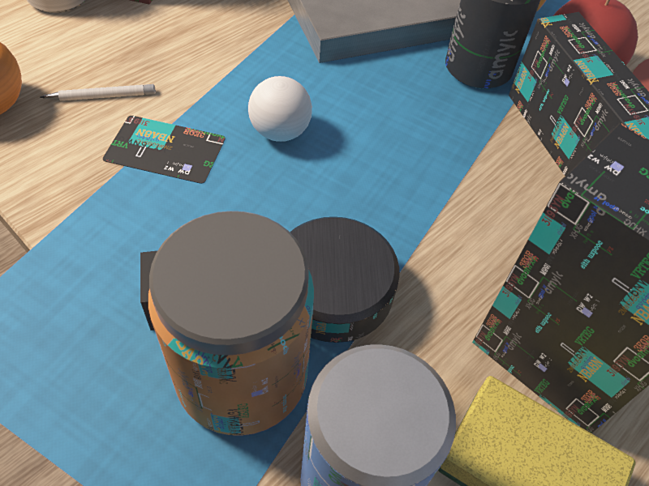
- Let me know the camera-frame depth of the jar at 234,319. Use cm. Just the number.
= 30.0
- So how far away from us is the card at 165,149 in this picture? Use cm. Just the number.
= 52.3
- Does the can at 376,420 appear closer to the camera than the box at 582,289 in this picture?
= yes
